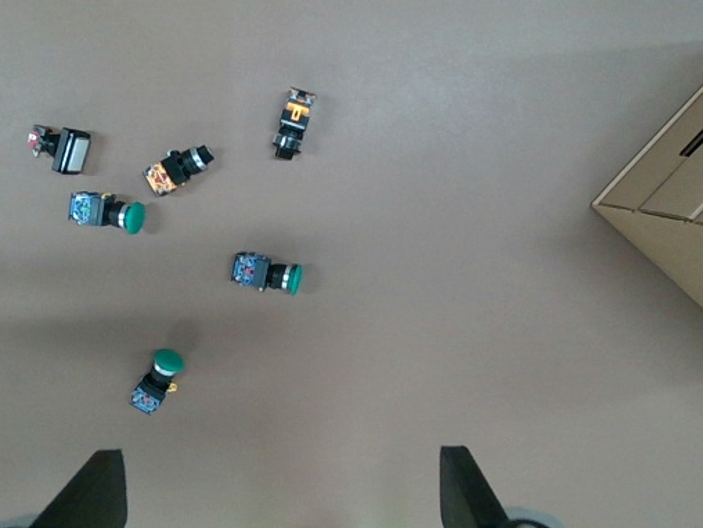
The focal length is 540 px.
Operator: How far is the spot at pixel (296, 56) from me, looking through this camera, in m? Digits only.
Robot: 0.593
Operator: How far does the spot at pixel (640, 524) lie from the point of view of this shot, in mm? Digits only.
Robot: 734
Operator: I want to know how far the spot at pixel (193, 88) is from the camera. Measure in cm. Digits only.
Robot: 59.5
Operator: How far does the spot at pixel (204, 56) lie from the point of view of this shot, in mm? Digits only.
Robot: 588
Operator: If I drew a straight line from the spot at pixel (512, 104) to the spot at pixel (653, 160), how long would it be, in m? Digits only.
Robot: 0.161
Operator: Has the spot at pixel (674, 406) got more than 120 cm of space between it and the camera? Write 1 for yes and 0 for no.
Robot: 0
